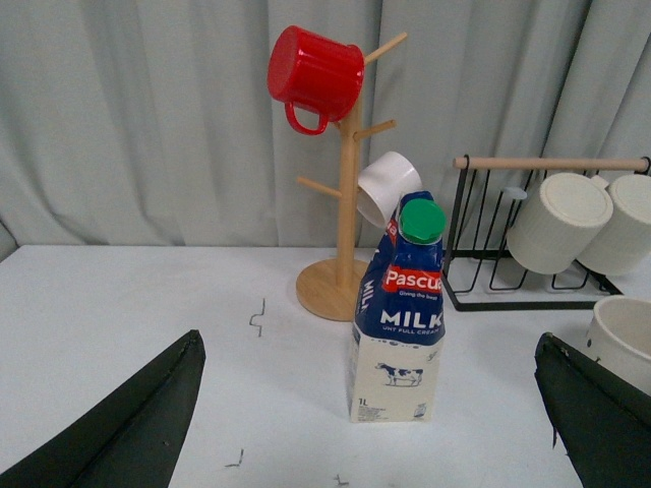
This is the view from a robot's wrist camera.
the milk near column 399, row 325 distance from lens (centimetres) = 29.8
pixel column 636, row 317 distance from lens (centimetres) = 40.6
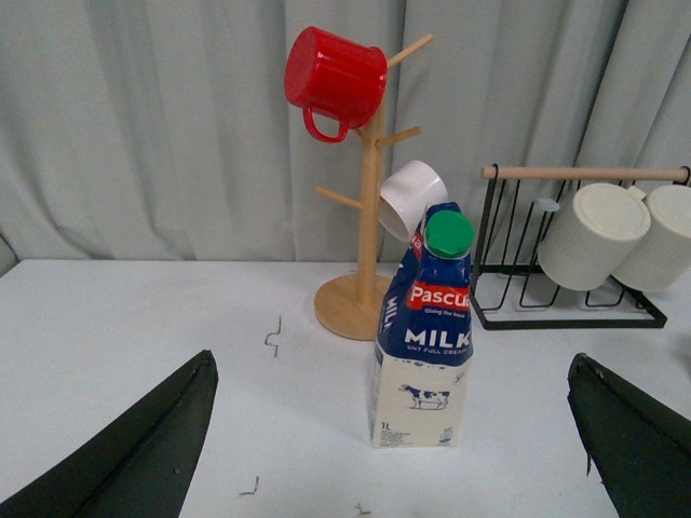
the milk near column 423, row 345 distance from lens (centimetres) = 29.8
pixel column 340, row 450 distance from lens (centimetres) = 37.3
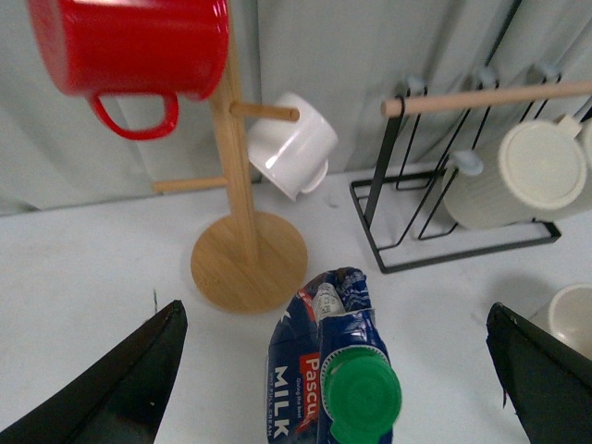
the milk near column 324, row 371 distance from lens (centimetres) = 15.0
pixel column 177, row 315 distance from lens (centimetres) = 9.3
